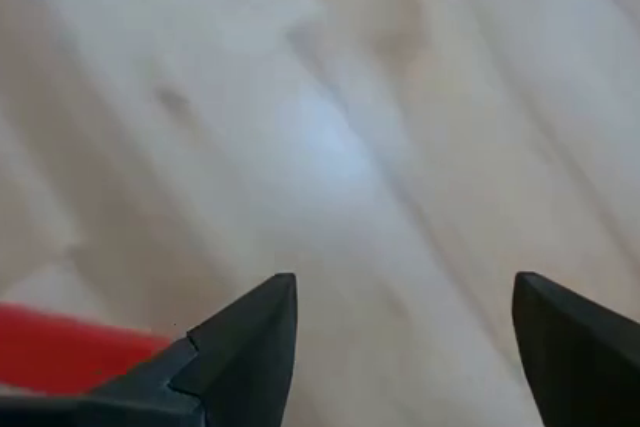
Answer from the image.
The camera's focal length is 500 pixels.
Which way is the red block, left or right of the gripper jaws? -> left
